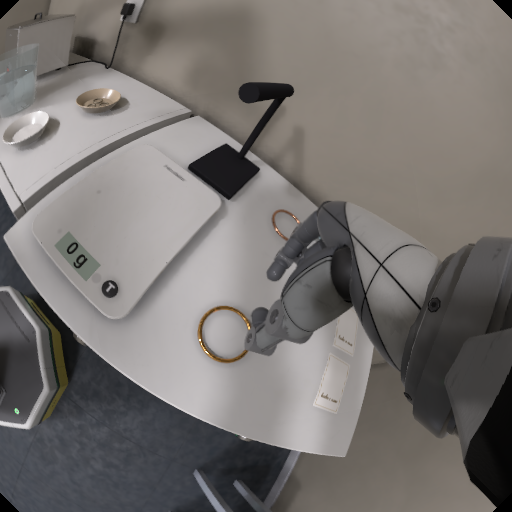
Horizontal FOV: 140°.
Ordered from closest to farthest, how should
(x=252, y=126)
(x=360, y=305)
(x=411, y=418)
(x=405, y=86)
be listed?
1. (x=360, y=305)
2. (x=405, y=86)
3. (x=252, y=126)
4. (x=411, y=418)

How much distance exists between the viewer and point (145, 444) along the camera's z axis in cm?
57.4

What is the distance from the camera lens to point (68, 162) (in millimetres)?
203

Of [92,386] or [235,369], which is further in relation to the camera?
[92,386]

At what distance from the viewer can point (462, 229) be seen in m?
0.32

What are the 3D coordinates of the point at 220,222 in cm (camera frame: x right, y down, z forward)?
(-5.1, -4.8, 29.9)

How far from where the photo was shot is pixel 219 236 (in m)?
0.29

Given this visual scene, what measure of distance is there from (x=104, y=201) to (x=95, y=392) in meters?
0.92

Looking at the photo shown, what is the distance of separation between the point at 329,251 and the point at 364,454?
1107 mm

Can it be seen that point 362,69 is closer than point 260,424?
No

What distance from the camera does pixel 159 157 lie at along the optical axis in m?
0.27

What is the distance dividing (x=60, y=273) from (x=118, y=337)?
98 millimetres

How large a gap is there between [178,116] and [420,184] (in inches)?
21.01

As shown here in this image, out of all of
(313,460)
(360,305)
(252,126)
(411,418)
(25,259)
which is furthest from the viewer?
(313,460)

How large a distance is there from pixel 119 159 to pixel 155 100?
257mm

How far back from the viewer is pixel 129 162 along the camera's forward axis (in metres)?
0.24

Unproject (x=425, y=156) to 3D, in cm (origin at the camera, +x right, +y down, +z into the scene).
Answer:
(32.6, -19.1, 27.9)

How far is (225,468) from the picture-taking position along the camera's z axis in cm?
66.4

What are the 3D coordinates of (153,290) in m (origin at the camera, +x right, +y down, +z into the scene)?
(-0.113, 0.038, 0.212)

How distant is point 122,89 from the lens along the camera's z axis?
32.0 cm

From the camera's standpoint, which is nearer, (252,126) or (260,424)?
(260,424)

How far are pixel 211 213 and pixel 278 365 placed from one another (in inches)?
8.65

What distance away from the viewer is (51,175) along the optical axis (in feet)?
0.60
